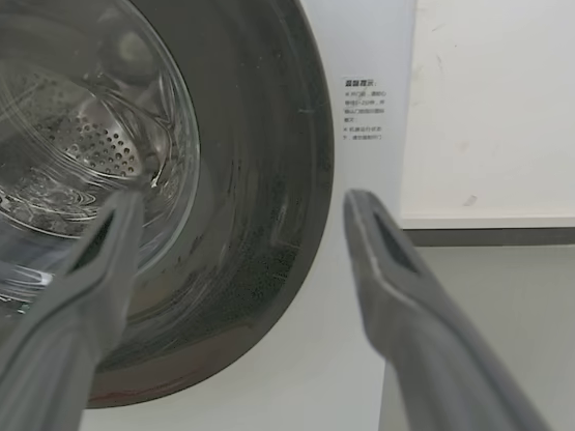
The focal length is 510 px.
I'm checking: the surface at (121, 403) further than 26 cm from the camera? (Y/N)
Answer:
Y
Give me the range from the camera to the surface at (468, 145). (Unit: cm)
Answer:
101 cm
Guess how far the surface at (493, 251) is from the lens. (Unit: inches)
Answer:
42 in
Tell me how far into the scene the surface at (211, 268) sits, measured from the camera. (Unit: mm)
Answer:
393 mm
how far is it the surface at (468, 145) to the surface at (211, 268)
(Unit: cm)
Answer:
76 cm
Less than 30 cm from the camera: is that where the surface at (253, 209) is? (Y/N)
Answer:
N
